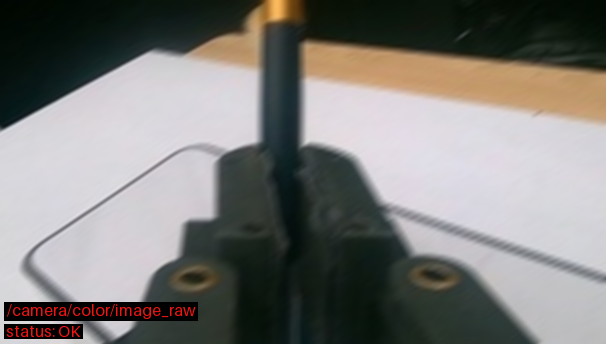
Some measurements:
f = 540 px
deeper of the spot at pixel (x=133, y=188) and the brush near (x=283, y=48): The spot at pixel (x=133, y=188)
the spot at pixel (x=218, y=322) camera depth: 2.4 inches
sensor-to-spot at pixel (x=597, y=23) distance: 65.8 inches
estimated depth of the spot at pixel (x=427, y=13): 60.9 inches
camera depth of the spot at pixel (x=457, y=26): 63.1 inches
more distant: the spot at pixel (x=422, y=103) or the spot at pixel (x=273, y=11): The spot at pixel (x=422, y=103)
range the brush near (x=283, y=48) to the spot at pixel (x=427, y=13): 61.1 inches
